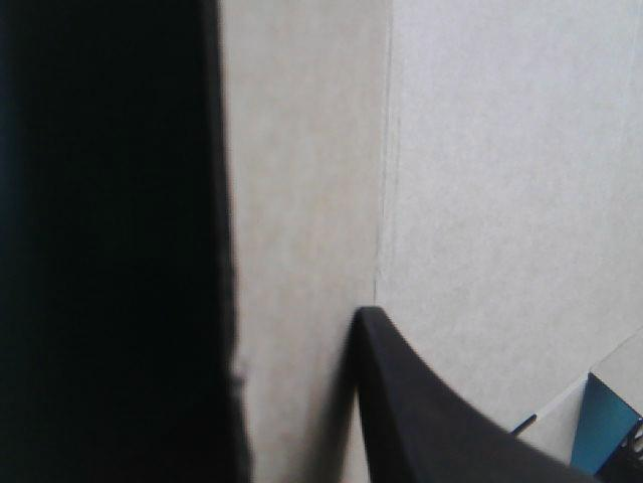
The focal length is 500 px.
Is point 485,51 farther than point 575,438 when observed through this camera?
No

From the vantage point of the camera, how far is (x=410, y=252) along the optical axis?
0.506ft

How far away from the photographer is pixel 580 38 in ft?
0.641

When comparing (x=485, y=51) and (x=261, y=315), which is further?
(x=485, y=51)

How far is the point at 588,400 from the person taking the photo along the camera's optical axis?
289 mm

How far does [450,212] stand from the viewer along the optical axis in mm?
164

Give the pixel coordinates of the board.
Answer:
[301, 201]

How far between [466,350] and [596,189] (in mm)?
109

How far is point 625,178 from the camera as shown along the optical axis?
0.848ft

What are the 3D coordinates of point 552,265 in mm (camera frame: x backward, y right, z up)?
(-223, 105, -21)

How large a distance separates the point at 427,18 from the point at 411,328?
95 millimetres

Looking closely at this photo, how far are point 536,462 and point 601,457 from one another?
288mm

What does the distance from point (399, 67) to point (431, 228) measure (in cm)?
5.3

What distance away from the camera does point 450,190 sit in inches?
6.36

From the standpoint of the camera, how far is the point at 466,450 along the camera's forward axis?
0.209ft

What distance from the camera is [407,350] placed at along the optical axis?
95 mm

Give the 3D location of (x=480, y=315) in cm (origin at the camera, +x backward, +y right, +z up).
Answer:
(-19.1, 6.3, -3.8)

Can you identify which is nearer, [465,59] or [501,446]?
[501,446]
